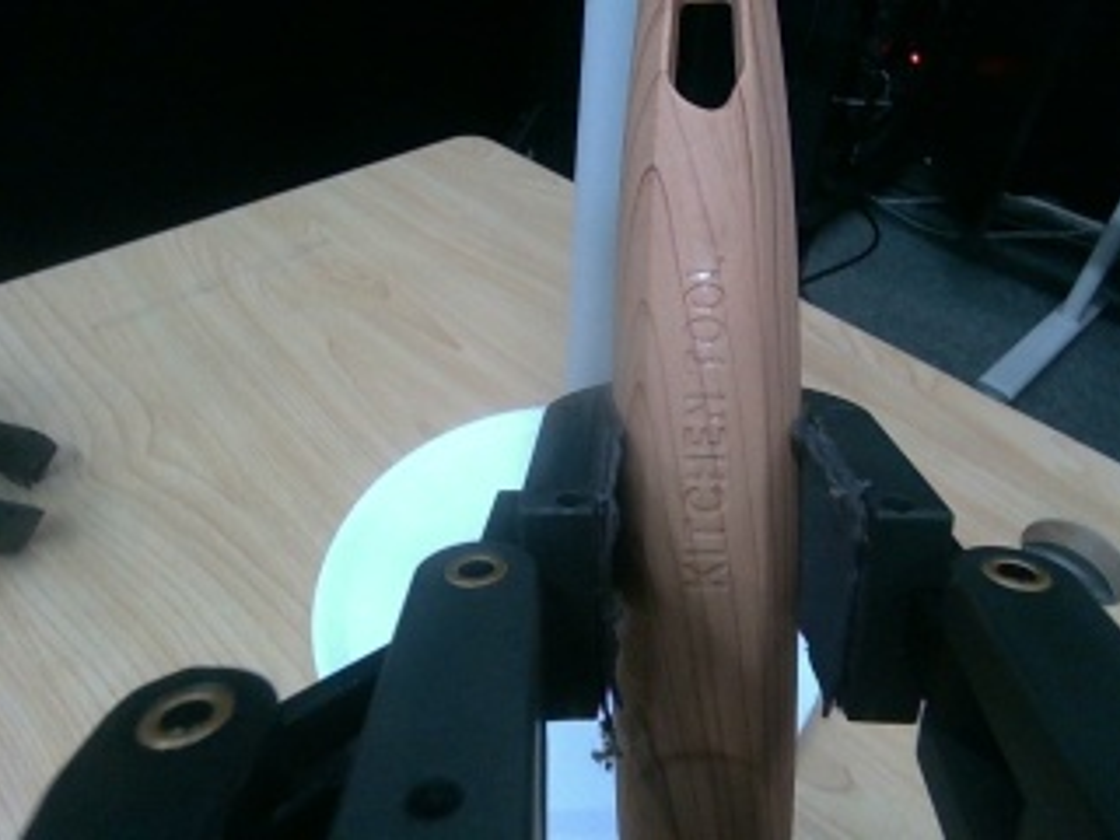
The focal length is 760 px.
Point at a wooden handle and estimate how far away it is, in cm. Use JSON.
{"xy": [705, 383], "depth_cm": 8.9}
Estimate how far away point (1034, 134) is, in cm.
171.7
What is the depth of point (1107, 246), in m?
1.380
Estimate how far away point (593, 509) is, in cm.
7.6
